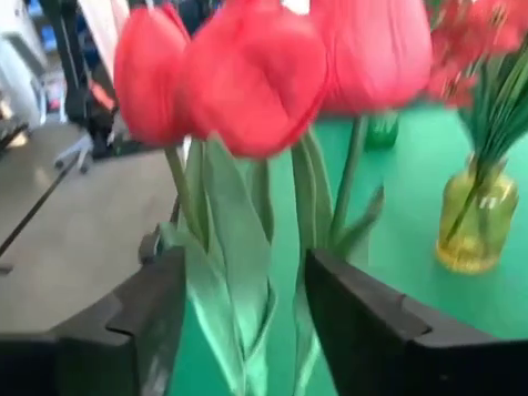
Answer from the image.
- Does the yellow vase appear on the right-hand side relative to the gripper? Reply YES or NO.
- YES
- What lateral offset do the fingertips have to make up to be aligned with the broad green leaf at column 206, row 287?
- Left: 13 millimetres
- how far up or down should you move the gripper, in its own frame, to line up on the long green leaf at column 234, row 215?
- Up: 12 millimetres
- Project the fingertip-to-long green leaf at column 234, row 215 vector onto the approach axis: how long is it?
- 11 millimetres
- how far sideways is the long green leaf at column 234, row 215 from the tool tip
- Left: 4 millimetres
